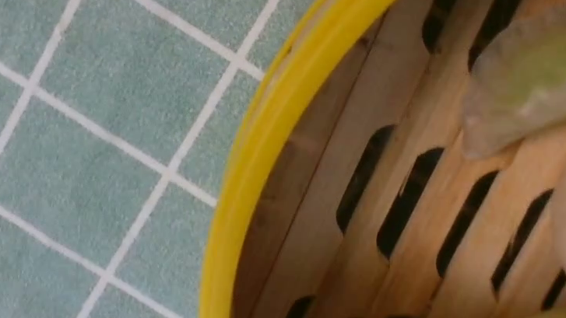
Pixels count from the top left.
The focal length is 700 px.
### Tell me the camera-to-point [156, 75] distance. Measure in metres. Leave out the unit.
0.209

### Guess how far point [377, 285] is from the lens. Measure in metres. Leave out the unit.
0.200

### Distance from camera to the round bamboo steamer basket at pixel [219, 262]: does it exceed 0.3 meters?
nope

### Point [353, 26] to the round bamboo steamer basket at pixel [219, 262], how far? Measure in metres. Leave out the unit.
0.059

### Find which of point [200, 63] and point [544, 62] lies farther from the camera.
point [200, 63]

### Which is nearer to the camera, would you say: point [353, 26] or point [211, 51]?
point [353, 26]

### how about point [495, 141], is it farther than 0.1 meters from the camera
yep

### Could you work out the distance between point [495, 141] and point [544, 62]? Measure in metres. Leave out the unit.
0.022

